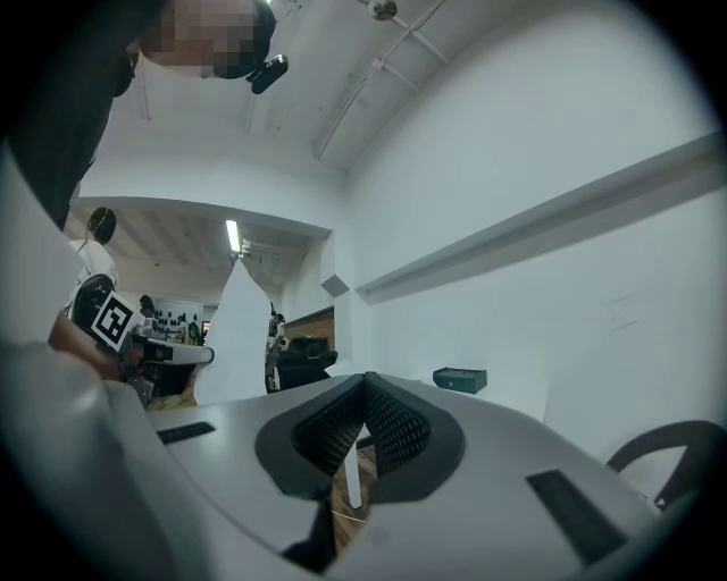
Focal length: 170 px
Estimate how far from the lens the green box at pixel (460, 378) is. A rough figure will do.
roughly 687 mm
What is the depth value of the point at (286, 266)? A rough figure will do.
roughly 4663 mm
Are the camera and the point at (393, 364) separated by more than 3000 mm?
no
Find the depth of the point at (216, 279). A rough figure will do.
roughly 5134 mm
